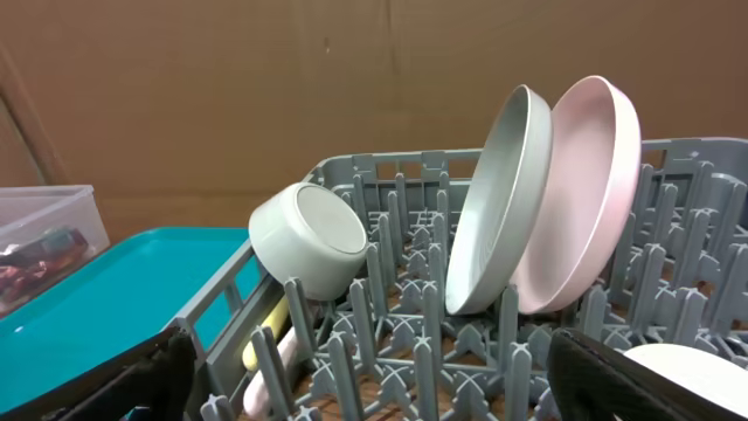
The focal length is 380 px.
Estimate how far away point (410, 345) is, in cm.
32.0
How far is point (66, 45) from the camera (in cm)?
70.0
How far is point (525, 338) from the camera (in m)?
0.30
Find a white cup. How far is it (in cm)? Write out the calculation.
Position in the image: (307, 233)
Edge pixels: (260, 206), (357, 271)
Size in pixels = √((357 - 260)² + (271 - 206)²) = 117 px
Real size ≈ 10.6 cm
Distance = focal length · real size / size in pixels = 380 · 10.6 / 117 = 34.4 cm
